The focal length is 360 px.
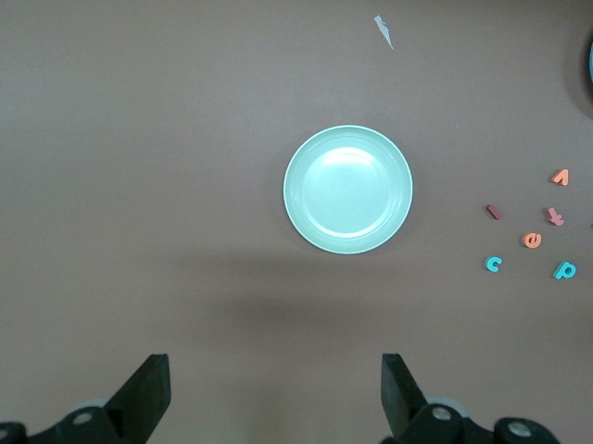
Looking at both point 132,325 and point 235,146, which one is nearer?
point 235,146

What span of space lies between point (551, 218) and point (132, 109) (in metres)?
0.691

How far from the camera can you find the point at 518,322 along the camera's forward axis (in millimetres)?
602

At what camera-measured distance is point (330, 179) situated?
568 mm

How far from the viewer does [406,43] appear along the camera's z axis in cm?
54.6

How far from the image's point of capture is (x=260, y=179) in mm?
576

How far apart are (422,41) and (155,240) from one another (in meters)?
0.526

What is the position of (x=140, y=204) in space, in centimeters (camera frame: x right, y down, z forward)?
(-25.9, -3.5, 58.3)

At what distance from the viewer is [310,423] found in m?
0.629

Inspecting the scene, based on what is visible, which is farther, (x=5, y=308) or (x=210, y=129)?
(x=5, y=308)

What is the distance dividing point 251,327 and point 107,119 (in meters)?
0.410

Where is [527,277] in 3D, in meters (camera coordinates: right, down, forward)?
(0.379, 0.085, 0.592)

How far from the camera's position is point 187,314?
606 millimetres

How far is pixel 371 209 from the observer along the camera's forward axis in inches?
22.54

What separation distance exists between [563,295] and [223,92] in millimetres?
649

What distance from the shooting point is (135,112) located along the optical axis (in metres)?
0.564

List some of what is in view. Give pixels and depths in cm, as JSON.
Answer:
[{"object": "green plate", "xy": [347, 189], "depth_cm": 57.0}]
